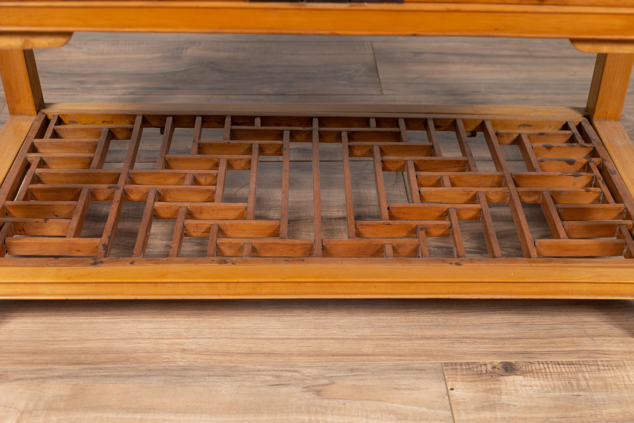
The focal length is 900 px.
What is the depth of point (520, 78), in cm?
187.2
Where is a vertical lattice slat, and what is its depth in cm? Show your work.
Position in the image: (121, 190)
Endpoints: (102, 255), (141, 115)
Size in the image = √((141 − 102)² + (255 − 115)²) = 145 px
Actual size ≈ 22.0 cm
Distance from the camera = focal length × actual size / size in the image = 900 × 22.0 / 145 = 136.6 cm
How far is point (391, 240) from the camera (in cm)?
131.2
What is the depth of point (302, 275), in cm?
125.2
